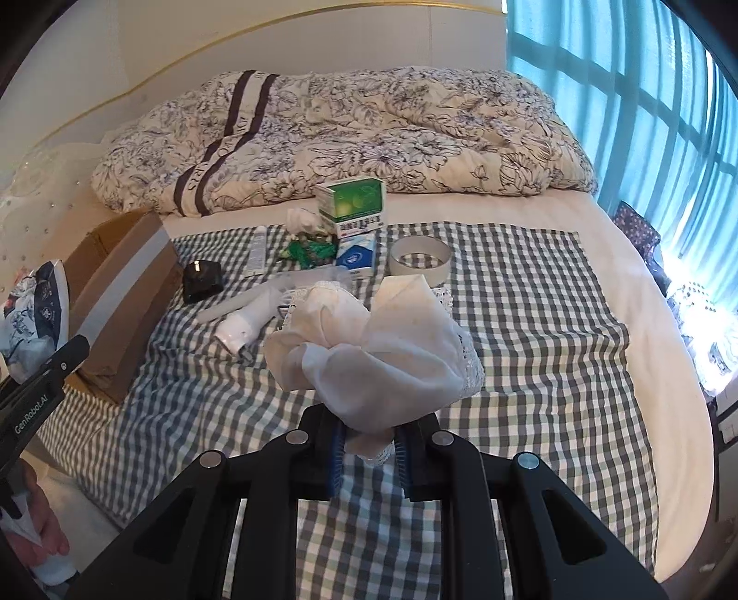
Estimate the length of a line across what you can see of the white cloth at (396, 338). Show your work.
True size ≈ 5.0 cm
Endpoints: (315, 389), (444, 309)
Apparent size = √((444 - 315)² + (389 - 309)²) = 152 px
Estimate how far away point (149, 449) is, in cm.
22.6
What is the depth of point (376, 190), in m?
0.408
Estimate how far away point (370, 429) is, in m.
0.083
